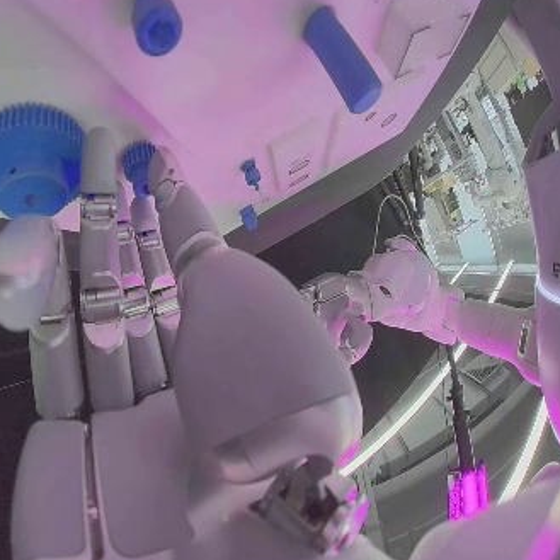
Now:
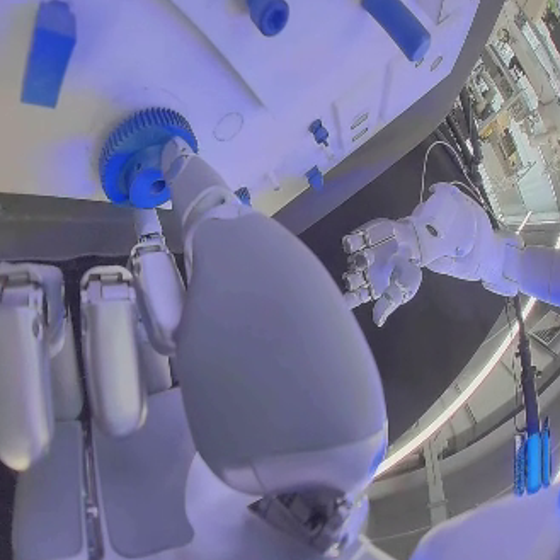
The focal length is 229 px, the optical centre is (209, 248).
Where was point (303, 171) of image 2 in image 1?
[237, 208]
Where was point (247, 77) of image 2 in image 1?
[145, 104]
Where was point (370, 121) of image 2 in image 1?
[311, 168]
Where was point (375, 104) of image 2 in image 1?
[316, 152]
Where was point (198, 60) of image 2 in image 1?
[89, 77]
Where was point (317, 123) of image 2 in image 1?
[250, 163]
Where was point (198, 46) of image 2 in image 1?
[87, 61]
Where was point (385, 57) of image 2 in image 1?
[332, 104]
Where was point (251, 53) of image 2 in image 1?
[147, 75]
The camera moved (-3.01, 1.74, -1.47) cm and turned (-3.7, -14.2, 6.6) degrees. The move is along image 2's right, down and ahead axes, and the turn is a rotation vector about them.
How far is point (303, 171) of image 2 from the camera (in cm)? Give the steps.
Match in image 1: (237, 208)
Lens distortion: too large to triangulate
Depth by eye ≈ 28.0 cm
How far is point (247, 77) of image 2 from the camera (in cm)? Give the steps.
Match in image 1: (145, 104)
Lens distortion: too large to triangulate
Depth by eye ≈ 10.3 cm
